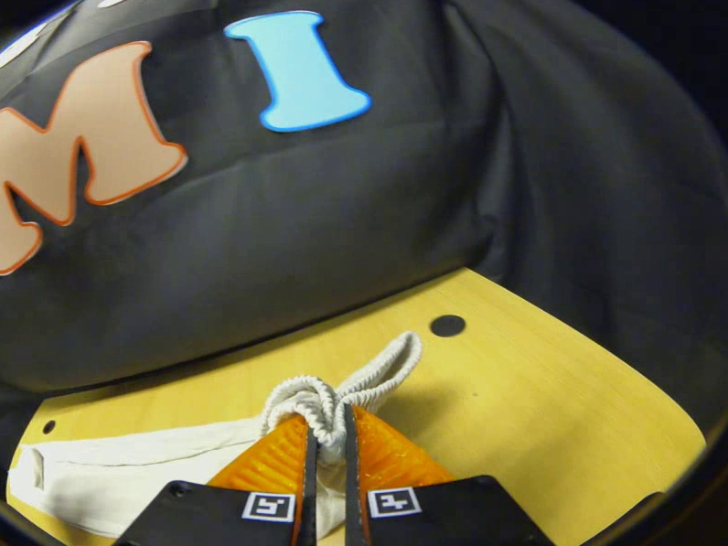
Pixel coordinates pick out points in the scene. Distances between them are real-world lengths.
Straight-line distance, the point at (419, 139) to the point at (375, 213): 15 cm.
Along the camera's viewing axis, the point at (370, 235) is 41 cm out.
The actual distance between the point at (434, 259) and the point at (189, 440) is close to 48 cm.
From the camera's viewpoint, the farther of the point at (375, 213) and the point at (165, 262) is the point at (375, 213).
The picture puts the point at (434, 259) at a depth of 49 cm.
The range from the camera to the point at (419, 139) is 39 cm.
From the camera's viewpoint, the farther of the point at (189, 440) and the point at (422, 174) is the point at (422, 174).
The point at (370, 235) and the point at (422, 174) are 13 cm apart.
